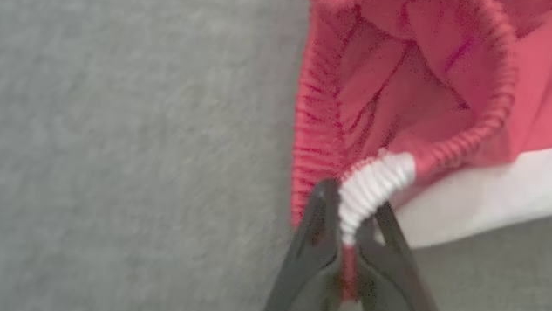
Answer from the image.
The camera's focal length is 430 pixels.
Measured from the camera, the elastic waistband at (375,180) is nine centimetres away.
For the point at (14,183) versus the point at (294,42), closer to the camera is the point at (14,183).
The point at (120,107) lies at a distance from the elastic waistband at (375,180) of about six centimetres.
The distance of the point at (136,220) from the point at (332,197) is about four centimetres.
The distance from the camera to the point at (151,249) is ten centimetres.
